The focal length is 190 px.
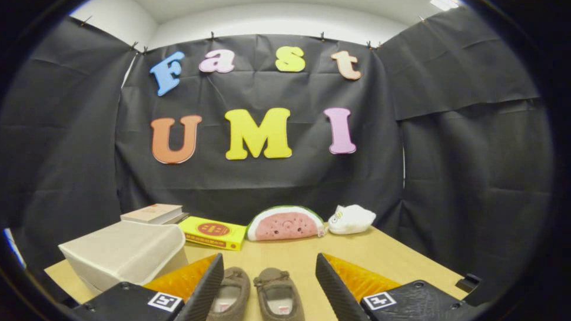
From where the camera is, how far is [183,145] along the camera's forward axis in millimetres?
980

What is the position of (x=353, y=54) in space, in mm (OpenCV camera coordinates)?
(506, -897, 1112)

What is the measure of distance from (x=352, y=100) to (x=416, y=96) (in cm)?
42.0

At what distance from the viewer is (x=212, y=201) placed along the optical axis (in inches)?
37.84

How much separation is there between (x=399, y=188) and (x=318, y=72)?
977mm

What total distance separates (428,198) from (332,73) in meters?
1.04

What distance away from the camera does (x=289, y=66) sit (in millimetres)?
1075

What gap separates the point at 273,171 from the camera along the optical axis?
101.4cm

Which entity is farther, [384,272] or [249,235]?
[249,235]

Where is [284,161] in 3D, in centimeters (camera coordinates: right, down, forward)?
(-0.4, 0.7, 102.4)

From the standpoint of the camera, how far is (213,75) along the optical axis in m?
1.03

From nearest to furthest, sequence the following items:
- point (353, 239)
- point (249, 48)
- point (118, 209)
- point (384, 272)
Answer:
point (384, 272) → point (353, 239) → point (118, 209) → point (249, 48)

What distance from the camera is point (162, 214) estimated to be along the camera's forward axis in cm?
60.6

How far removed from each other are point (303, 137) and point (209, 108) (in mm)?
576

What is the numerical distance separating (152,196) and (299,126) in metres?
0.99

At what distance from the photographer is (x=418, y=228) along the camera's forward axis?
0.84 meters

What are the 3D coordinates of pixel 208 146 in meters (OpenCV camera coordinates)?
(-0.428, -0.095, 0.994)

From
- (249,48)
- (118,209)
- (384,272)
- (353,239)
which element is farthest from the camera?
(249,48)

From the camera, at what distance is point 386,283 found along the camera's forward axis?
0.08 metres

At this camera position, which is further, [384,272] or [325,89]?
[325,89]

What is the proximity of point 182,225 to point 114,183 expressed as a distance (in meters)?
0.75

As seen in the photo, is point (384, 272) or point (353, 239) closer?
point (384, 272)

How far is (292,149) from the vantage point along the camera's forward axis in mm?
1034
